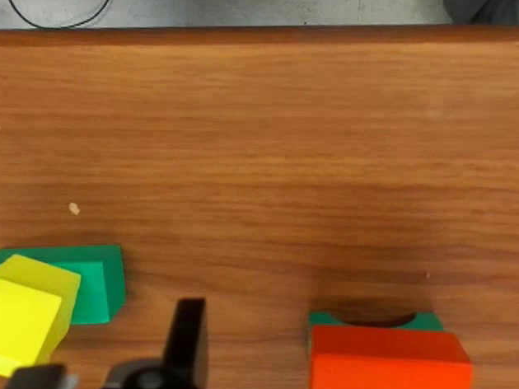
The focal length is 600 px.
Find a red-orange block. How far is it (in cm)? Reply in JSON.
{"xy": [391, 385], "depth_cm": 24.0}
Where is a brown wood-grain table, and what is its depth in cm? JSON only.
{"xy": [272, 133], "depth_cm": 27.3}
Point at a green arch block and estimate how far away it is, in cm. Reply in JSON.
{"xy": [424, 321], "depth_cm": 28.6}
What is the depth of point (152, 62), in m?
0.266
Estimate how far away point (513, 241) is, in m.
0.281
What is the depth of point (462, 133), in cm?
26.9
